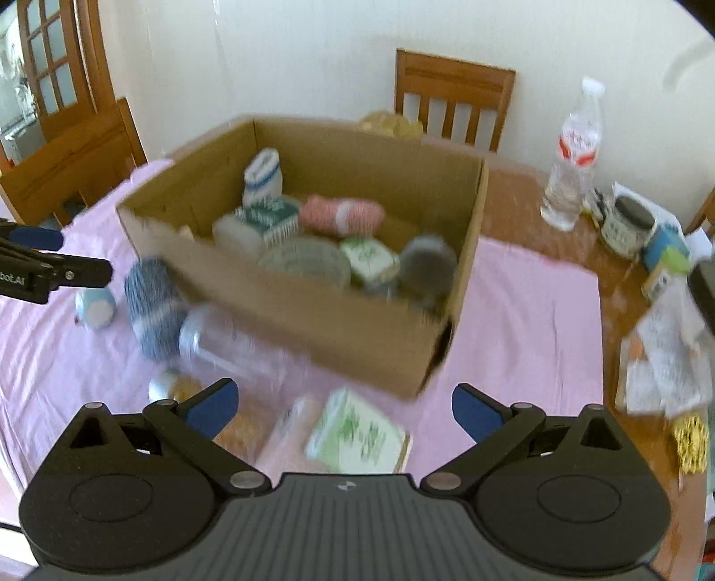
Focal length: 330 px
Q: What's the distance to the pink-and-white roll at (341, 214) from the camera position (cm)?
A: Looks like 30.3 centimeters.
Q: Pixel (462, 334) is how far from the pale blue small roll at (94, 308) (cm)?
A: I get 34.3 centimeters.
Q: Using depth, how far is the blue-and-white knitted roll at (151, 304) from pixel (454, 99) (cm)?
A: It comes to 102.7 centimeters.
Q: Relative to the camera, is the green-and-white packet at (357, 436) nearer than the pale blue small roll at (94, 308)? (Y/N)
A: Y
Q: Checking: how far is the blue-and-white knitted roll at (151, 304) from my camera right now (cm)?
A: The depth is 23.1 centimeters.
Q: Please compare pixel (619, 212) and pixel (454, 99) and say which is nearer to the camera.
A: pixel (619, 212)
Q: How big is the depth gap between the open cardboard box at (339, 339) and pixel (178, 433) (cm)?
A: Around 13.1 centimeters deeper.
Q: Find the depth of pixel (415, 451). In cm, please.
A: Depth: 21.0 centimeters.
